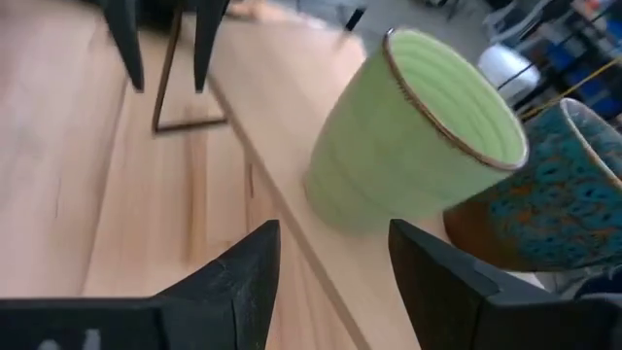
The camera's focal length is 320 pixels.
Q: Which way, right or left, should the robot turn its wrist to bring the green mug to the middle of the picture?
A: right
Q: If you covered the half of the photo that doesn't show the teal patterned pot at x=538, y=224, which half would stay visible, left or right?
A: right
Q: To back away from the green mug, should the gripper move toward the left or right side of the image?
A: left
